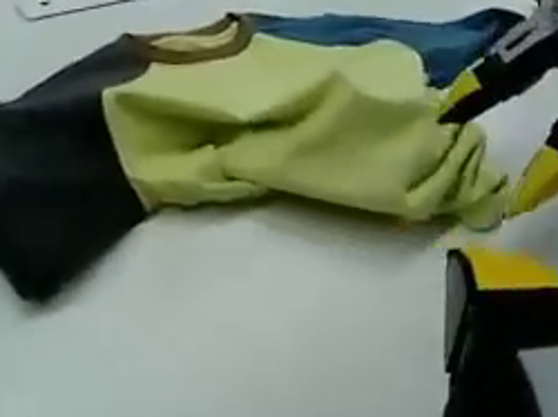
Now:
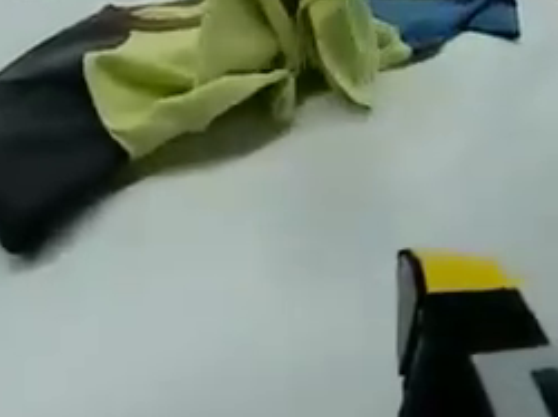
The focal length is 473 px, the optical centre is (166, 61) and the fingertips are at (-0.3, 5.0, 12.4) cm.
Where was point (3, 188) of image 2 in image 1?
[16, 226]
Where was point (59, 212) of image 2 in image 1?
[76, 257]
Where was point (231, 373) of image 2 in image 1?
[254, 414]
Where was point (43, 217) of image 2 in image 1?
[59, 261]
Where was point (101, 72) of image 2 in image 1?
[120, 108]
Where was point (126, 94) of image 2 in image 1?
[146, 132]
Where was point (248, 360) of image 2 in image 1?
[272, 399]
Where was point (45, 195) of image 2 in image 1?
[61, 236]
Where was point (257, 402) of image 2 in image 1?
out of view
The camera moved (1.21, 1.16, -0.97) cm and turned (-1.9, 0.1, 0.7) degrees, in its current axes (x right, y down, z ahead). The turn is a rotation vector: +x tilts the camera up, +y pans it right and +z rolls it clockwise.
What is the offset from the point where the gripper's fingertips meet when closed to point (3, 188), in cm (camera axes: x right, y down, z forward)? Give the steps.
Same point in image 1: (16, 226)
Lens distortion: too large to triangulate
Depth ~ 23.0 cm
Right of the camera ~ -8.5 cm
Down from the camera ~ 6.6 cm
Offset = (right, down, depth) - fingertips = (-8.5, 6.6, 23.0) - (-0.3, 5.0, 12.4) = (-8.2, 1.6, 10.6) cm
Between the fingers? no
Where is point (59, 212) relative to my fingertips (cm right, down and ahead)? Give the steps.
Same point in image 1: (76, 257)
Lens distortion: too large to triangulate
Depth ~ 23.0 cm
Right of the camera ~ -5.5 cm
Down from the camera ~ 7.8 cm
Offset = (right, down, depth) - fingertips = (-5.5, 7.8, 23.0) - (-0.3, 5.0, 12.4) = (-5.2, 2.8, 10.6) cm
Between the fingers? no
